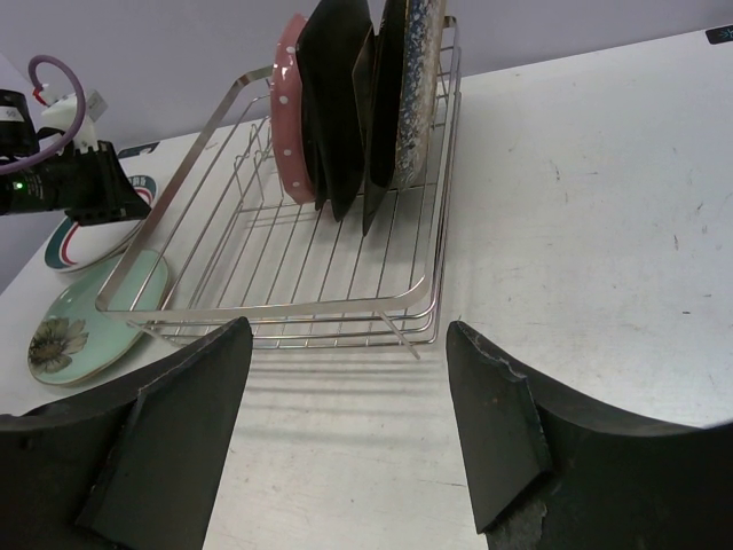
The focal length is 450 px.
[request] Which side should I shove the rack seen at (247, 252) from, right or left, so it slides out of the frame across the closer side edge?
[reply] right
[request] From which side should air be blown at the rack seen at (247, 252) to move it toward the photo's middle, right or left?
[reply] left
